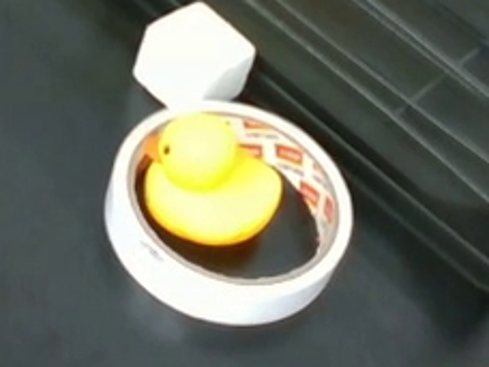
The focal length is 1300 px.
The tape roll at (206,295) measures 9 cm across.
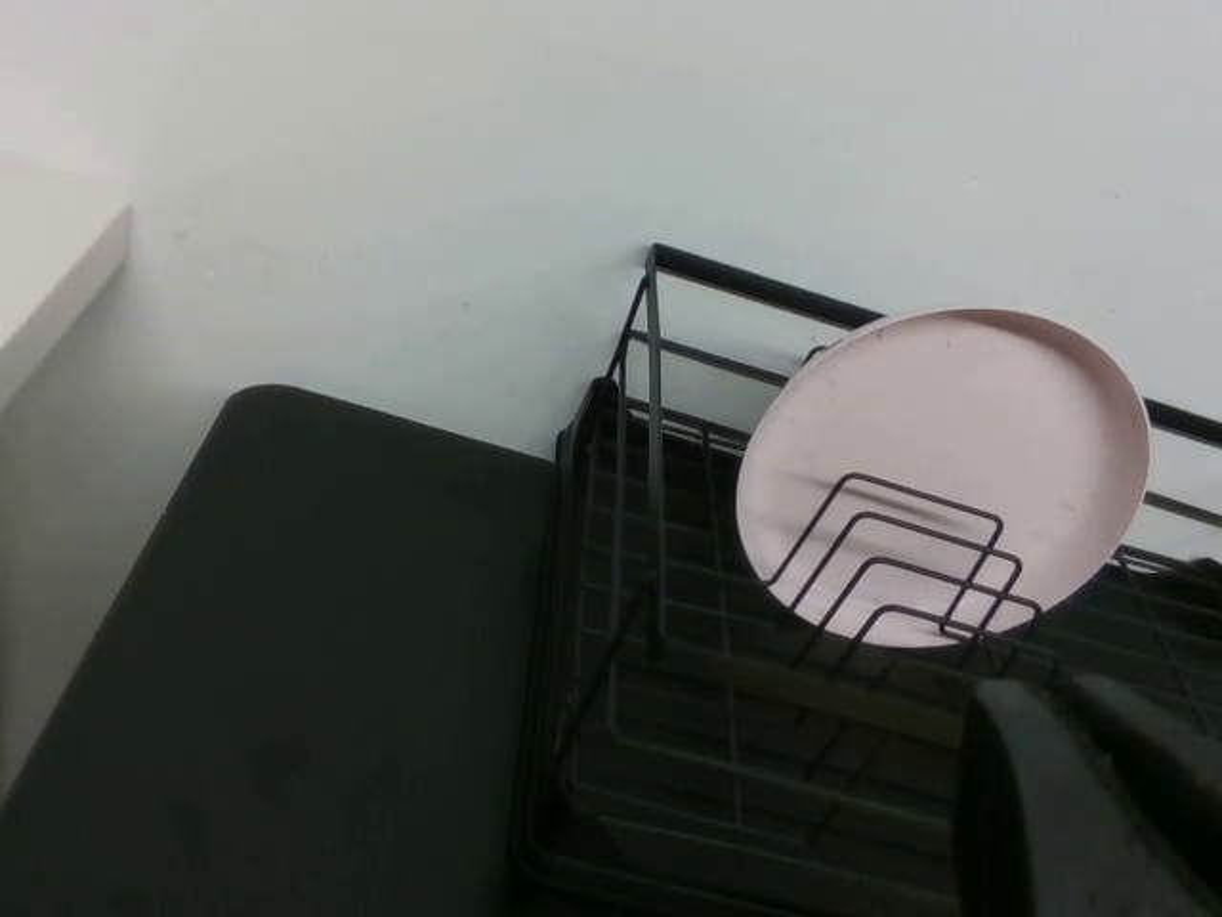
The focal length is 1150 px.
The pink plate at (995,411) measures 20 cm across.
